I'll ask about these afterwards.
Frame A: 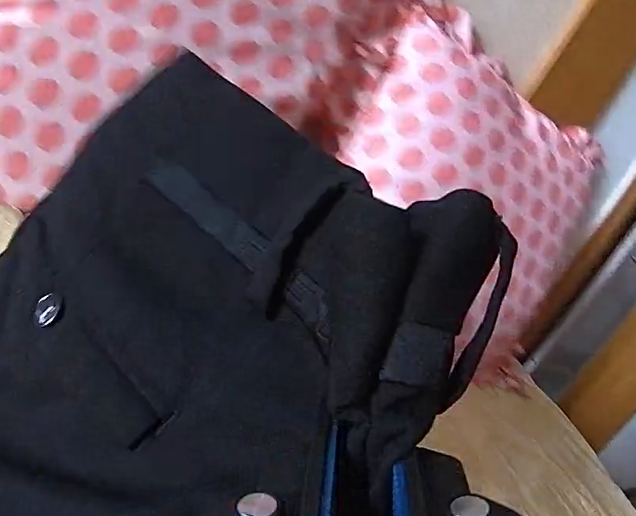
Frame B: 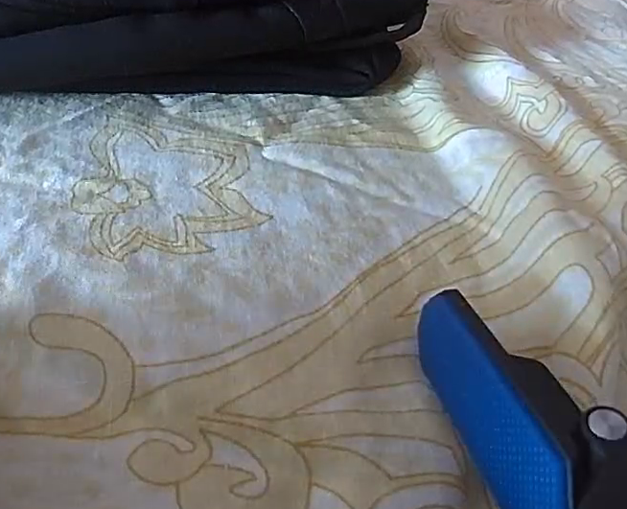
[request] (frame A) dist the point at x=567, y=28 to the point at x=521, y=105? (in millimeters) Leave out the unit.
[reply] 183
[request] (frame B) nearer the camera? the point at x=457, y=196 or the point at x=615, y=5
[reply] point at x=457, y=196
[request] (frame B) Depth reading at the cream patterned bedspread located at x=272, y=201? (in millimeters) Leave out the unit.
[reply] 146
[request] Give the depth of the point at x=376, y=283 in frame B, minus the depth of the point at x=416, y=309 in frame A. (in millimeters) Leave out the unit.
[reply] 22
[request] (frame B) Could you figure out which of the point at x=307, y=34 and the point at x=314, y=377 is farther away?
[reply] point at x=307, y=34
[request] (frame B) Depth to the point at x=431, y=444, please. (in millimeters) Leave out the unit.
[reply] 103
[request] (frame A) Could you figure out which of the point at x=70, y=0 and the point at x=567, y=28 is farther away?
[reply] point at x=567, y=28
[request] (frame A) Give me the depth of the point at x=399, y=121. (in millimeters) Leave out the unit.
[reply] 544
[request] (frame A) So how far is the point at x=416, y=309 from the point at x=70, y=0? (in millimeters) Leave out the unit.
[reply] 446
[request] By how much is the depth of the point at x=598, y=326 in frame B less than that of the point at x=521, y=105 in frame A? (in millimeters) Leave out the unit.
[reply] 494
